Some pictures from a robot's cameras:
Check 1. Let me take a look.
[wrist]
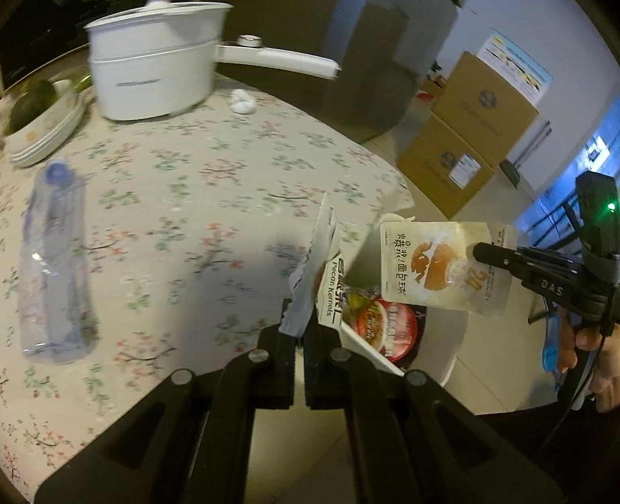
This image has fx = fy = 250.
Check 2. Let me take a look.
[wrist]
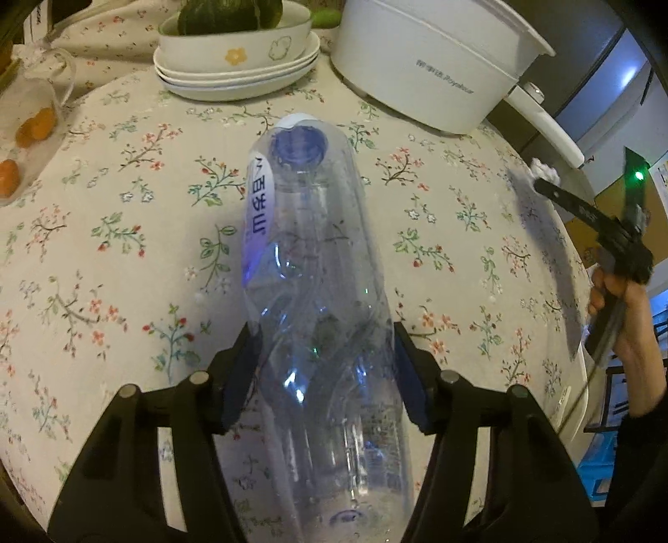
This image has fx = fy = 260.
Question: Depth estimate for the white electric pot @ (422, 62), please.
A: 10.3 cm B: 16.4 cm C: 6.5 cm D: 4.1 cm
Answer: B: 16.4 cm

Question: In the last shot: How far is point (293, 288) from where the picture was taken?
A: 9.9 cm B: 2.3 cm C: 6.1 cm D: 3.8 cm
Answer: A: 9.9 cm

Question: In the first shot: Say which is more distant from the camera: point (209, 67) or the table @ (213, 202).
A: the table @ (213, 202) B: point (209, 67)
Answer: B: point (209, 67)

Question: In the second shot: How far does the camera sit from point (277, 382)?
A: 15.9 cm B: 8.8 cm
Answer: B: 8.8 cm

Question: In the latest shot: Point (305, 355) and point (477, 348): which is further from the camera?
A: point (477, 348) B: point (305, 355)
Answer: A: point (477, 348)

